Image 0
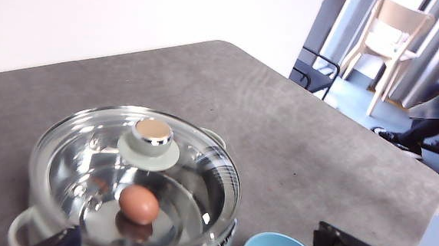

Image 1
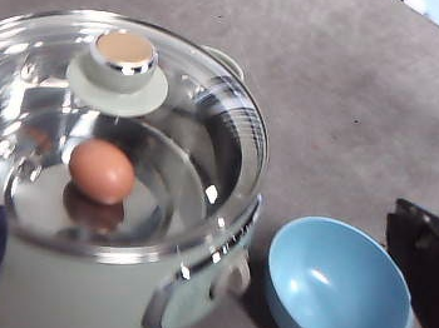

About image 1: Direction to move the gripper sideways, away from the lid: right.
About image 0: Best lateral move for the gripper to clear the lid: right.
